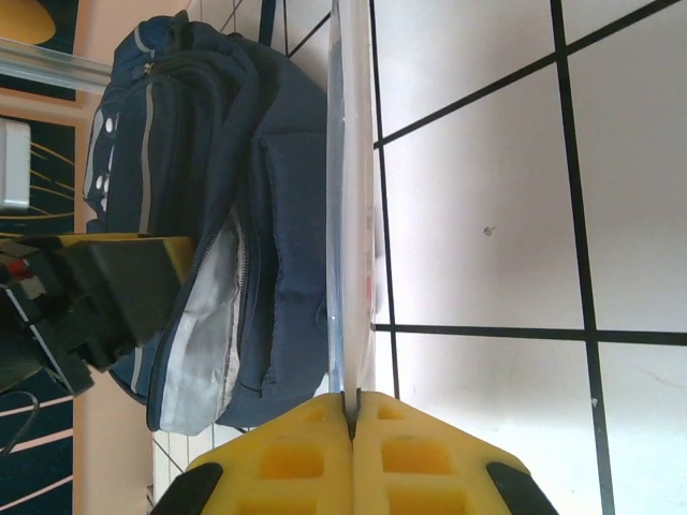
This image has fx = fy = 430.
<question>what's the real distance point 479,368 to point 641,410</question>
<answer>0.060 m.</answer>
<question>Can you tell how far point 409,70 is from the camera?</question>
<answer>0.213 m.</answer>
<question>please estimate depth for point 167,277</question>
<answer>0.235 m.</answer>
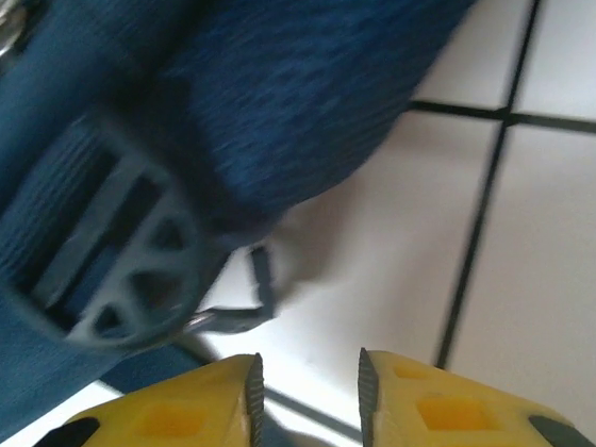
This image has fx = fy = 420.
<question>what's the real distance point 543,90 to point 28,125</question>
<answer>0.123 m.</answer>
<question>Can you tell how far point 55,204 is from the camera?</question>
<answer>0.064 m.</answer>
<question>please estimate depth for point 28,125</question>
<answer>0.064 m.</answer>
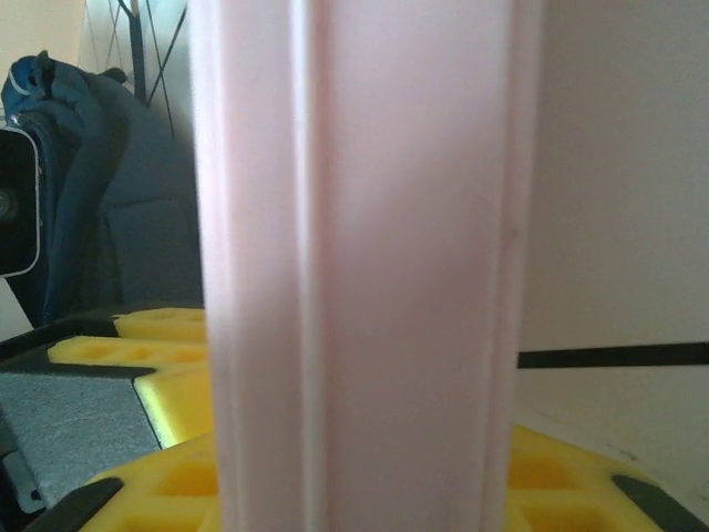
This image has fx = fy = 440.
<question>what's the real distance point 36,470 to point 288,328</question>
<answer>0.084 m.</answer>
<question>Can you tell how far point 403,480 is from the camera?</question>
<answer>0.052 m.</answer>
<question>please estimate depth for point 643,195</question>
<answer>0.077 m.</answer>
